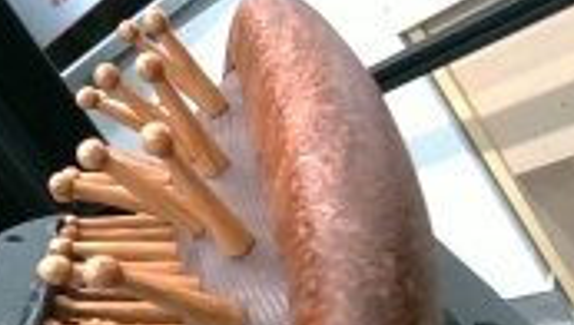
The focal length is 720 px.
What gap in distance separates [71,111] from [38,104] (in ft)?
0.250

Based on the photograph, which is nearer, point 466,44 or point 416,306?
point 416,306

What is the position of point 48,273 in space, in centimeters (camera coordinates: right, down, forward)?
(-3.0, 1.4, 8.6)

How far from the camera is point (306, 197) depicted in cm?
7.1

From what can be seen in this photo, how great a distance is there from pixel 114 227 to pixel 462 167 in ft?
4.587

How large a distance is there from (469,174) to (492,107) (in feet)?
0.437

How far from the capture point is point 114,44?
1.529 meters

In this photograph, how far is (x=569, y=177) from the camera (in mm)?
1711

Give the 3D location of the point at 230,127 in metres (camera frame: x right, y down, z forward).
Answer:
(-0.008, -0.005, 0.096)

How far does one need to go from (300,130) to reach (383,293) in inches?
0.76

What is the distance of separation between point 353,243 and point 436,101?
4.504 ft

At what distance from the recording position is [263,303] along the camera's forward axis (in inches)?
3.15

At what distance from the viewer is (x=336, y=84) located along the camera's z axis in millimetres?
79

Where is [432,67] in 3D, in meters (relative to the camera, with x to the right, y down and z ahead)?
(0.193, -0.127, 1.059)

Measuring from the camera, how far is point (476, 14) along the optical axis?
3.326ft

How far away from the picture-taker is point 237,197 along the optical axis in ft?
0.294

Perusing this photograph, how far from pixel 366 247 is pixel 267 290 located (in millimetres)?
17

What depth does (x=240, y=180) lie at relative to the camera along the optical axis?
3.57 inches

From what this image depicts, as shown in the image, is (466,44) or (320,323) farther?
(466,44)

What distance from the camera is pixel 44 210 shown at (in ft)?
4.767
